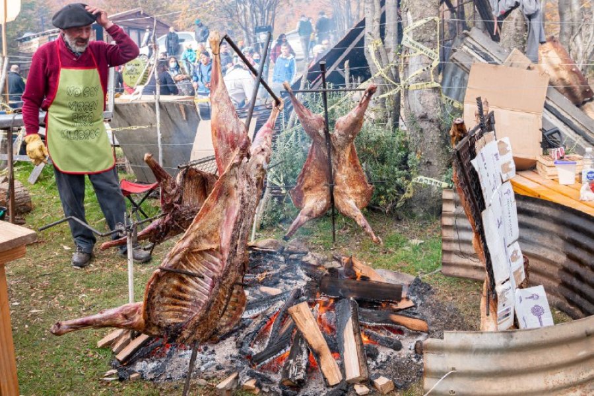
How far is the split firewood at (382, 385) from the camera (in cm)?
330.3
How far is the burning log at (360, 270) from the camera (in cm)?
445.3
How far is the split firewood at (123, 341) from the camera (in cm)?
386.9
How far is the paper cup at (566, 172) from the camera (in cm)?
508.6
